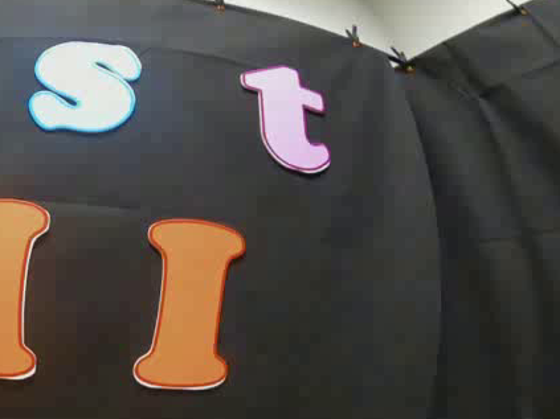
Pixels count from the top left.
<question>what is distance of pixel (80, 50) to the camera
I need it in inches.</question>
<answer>28.1 inches</answer>
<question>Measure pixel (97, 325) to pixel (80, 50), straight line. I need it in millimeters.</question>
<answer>585 millimeters</answer>
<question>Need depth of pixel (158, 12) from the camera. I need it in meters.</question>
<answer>0.828 meters</answer>
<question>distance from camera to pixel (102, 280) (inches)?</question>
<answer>23.5 inches</answer>
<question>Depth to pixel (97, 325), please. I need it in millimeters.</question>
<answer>574 millimeters</answer>
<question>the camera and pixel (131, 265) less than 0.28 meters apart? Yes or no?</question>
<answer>No</answer>
